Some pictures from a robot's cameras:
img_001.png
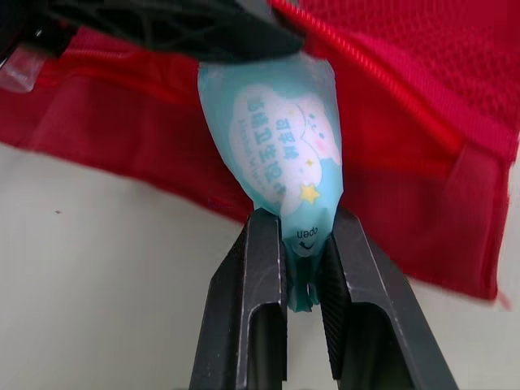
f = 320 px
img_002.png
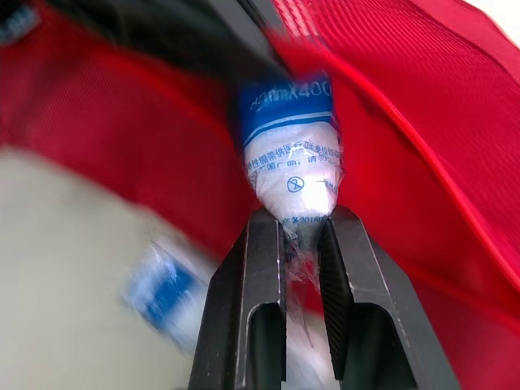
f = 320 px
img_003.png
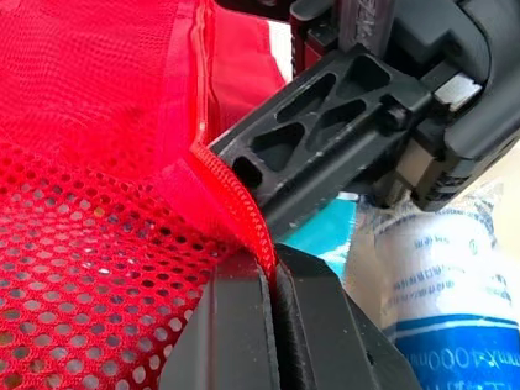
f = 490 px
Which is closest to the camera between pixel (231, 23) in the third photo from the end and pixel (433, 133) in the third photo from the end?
Pixel (231, 23) in the third photo from the end.
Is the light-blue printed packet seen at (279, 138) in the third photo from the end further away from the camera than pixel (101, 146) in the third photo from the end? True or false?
False.
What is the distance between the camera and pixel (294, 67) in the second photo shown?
3.4 inches.
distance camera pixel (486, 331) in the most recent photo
5.0 inches.
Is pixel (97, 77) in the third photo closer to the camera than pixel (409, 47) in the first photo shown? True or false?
False.
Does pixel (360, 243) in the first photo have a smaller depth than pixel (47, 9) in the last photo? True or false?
True.
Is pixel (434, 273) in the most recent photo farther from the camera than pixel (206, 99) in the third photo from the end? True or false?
True.
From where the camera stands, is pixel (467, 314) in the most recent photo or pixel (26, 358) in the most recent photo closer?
Pixel (26, 358) in the most recent photo.
